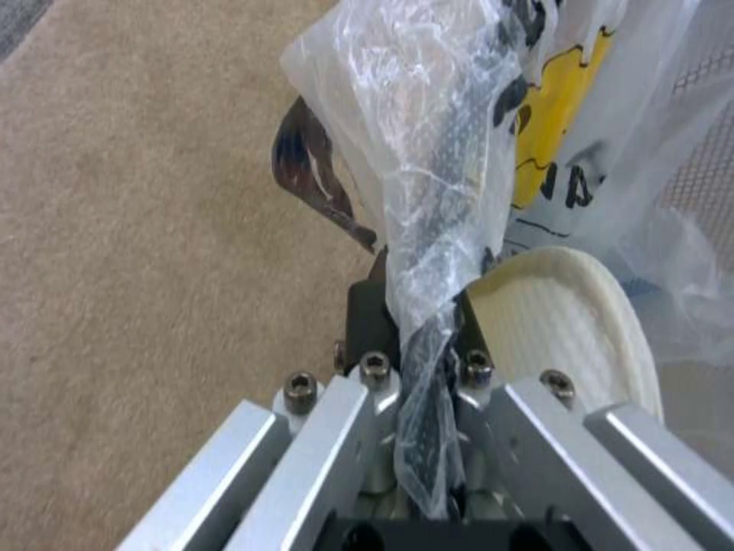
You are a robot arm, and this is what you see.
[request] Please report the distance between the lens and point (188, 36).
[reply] around 0.443 meters
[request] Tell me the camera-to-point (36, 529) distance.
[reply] around 0.299 meters
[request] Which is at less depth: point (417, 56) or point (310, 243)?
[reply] point (417, 56)
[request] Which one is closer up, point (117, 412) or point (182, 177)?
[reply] point (117, 412)
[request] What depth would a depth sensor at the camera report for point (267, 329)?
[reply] around 0.379 meters
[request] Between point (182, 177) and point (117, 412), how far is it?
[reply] around 0.185 meters
